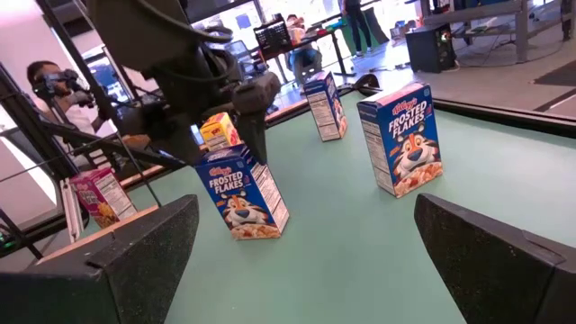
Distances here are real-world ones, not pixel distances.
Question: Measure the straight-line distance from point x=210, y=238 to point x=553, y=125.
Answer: 47.9 cm.

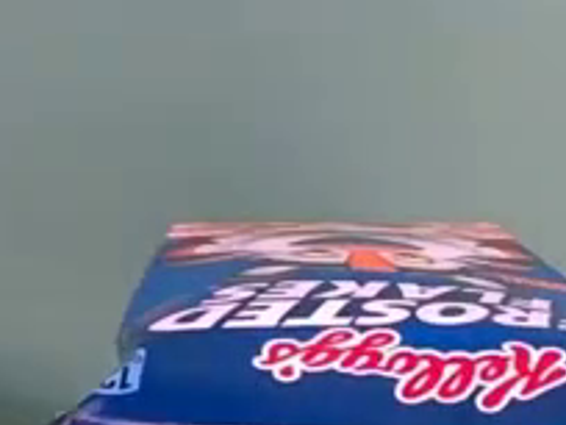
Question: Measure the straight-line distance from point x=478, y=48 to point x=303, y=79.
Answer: 5.0 cm.

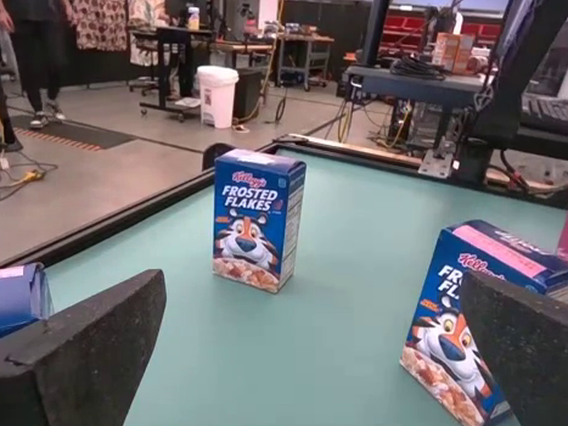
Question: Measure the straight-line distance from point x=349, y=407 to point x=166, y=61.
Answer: 558.2 cm.

